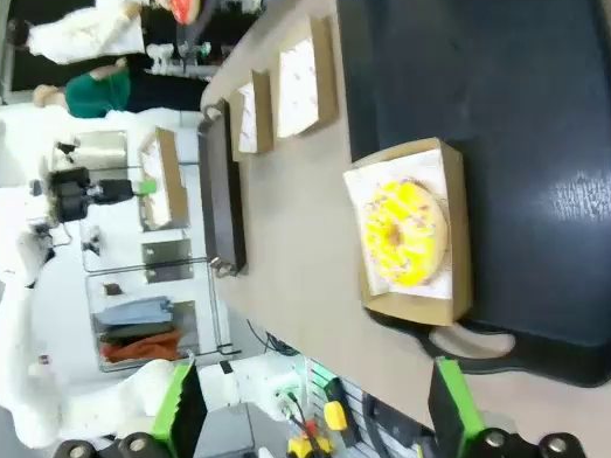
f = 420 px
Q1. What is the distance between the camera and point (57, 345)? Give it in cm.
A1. 373

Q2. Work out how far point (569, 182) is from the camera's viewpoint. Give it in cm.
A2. 24

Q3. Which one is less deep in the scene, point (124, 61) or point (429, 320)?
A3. point (429, 320)

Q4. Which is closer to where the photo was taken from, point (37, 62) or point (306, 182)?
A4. point (306, 182)

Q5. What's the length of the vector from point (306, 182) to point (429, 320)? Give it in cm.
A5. 32

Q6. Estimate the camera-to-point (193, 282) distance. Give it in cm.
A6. 438

